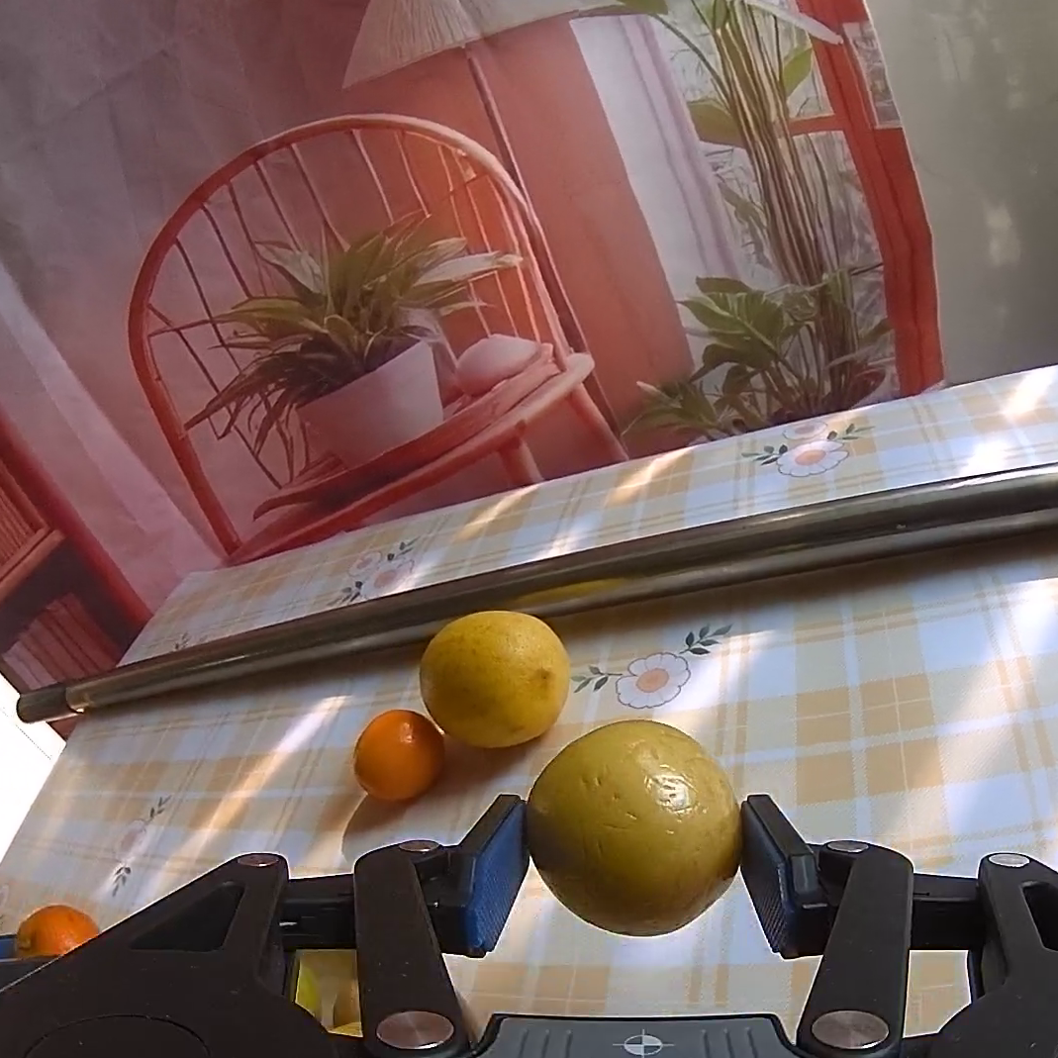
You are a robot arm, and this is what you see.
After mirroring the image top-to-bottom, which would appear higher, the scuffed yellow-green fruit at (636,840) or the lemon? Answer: the scuffed yellow-green fruit
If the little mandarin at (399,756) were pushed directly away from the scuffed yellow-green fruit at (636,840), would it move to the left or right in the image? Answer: left
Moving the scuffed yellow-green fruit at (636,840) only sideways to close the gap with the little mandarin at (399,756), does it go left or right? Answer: left
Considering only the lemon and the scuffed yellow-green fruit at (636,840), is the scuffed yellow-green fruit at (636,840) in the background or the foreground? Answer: the foreground
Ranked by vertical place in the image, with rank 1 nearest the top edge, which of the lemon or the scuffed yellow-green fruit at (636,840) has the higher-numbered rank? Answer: the scuffed yellow-green fruit
